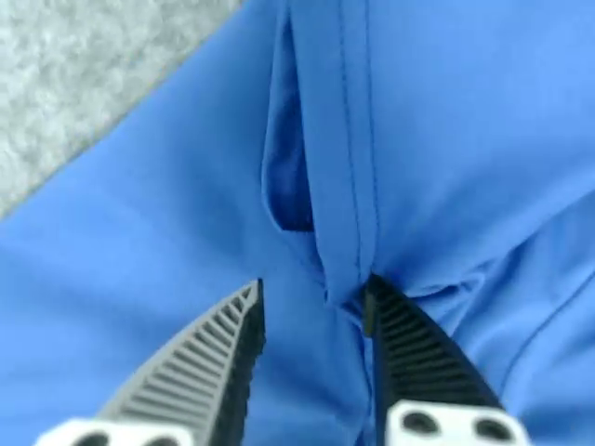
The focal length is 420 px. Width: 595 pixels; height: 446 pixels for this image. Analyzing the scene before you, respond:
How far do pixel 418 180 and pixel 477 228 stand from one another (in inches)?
0.85

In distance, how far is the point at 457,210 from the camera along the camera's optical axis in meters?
0.12

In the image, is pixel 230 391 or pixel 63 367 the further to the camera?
pixel 63 367

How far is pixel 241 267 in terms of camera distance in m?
0.13

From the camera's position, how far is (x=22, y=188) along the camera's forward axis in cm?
13.6

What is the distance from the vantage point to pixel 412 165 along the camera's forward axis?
0.388 ft

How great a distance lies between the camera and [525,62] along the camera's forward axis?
11.4 centimetres

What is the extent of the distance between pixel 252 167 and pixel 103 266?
0.06 m

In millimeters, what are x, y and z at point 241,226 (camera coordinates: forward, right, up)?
(128, -17, -1)

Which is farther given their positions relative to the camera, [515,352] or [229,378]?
[515,352]

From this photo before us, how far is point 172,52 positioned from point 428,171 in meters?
0.08

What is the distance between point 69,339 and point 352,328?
9.1cm

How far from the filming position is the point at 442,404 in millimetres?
80

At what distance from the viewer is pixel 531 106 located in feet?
0.38

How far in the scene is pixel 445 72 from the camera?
11.3cm

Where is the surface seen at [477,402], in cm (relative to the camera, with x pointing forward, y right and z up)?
(7.8, 3.4, -3.3)

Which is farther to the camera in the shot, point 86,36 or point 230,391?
point 86,36

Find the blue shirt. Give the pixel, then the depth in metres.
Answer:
(353, 185), 0.119 metres
